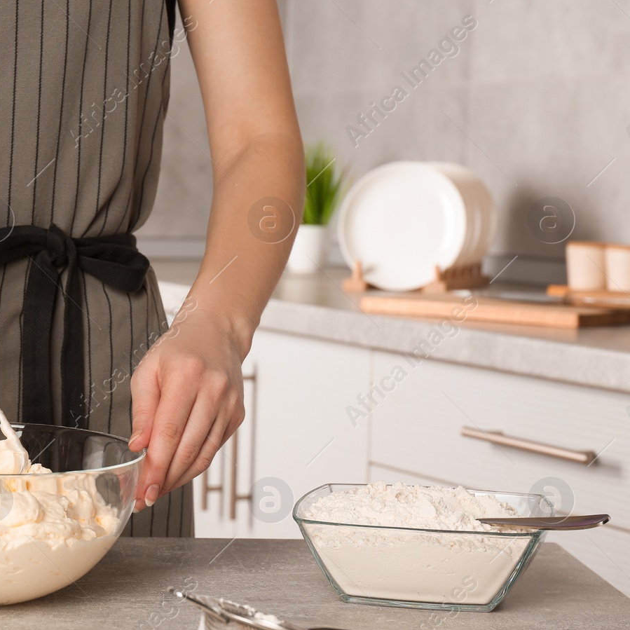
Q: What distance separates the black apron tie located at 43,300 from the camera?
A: 1.4 meters
